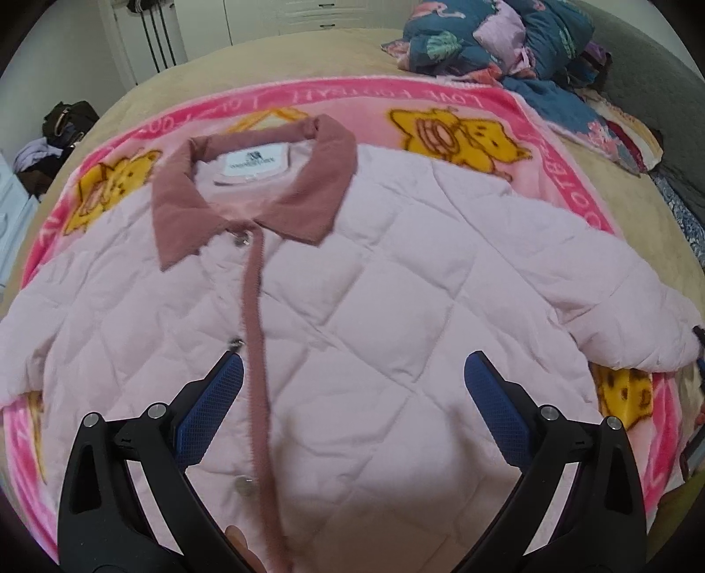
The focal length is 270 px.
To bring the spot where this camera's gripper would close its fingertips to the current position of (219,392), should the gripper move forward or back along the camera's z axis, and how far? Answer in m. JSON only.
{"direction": "back", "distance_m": 0.046}

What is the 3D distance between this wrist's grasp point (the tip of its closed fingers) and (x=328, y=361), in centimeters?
4.5

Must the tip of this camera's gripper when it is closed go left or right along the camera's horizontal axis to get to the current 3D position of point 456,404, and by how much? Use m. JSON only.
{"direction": "right", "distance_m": 0.066}

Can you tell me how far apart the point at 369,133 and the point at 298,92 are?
8.05 inches

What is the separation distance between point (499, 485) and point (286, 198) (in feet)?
0.929

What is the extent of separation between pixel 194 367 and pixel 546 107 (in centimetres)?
81.2

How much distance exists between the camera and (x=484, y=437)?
13.9 centimetres

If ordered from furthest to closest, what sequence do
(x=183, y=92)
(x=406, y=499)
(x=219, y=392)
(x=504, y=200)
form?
1. (x=183, y=92)
2. (x=504, y=200)
3. (x=406, y=499)
4. (x=219, y=392)

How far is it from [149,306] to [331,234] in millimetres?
172

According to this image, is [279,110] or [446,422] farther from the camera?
[279,110]

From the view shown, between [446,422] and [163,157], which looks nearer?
[446,422]

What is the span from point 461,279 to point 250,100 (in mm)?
484

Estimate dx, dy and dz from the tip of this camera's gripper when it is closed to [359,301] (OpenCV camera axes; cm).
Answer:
(0.5, -2.0, 5.9)

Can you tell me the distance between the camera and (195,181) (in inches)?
10.43

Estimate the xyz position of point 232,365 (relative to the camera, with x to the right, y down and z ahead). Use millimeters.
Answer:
(-48, 34, 98)

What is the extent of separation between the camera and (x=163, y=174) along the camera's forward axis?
24.5 cm

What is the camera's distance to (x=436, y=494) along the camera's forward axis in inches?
4.79

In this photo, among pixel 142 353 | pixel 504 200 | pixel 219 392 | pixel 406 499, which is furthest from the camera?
pixel 504 200

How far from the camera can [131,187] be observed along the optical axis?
0.306 m

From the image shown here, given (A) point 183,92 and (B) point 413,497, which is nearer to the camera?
(B) point 413,497

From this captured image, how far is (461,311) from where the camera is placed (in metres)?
0.180

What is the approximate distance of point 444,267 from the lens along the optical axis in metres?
0.198

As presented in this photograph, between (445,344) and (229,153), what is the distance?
0.323 m

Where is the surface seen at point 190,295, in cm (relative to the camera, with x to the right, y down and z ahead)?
(-13.2, 1.3, 19.2)

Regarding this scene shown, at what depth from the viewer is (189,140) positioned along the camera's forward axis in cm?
26.8

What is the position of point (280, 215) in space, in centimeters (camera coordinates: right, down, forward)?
(-6.2, -5.6, 22.5)

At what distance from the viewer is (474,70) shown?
1.539 ft
